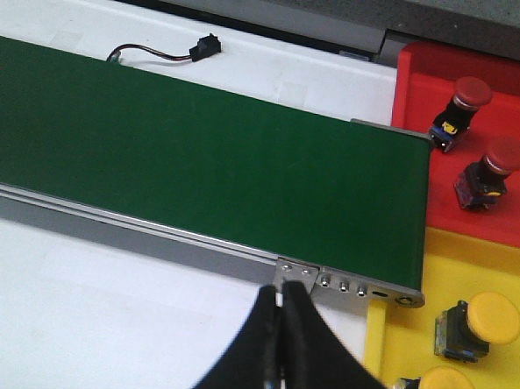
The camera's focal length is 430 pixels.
(1) On which side of the gripper does the red button at (x=474, y=92) appear in the picture, right or left?
A: left B: right
Solution: B
(2) Can you tell me whether the yellow tray at (x=517, y=380) is within 17 centimeters of the gripper's fingertips in a straight line?
A: No B: Yes
Solution: A
(3) gripper needs to back off from the red button at (x=474, y=92) — up or down in the frame?
A: down B: up
Solution: A
(4) Which way does the yellow button at (x=494, y=317) have to go in the picture to reach the red button at (x=474, y=92)? Up or down?
A: down B: up
Solution: B
(5) Hey, can you tell whether the gripper is left or right of the yellow button at (x=494, y=317) in this picture?
A: right B: left
Solution: B
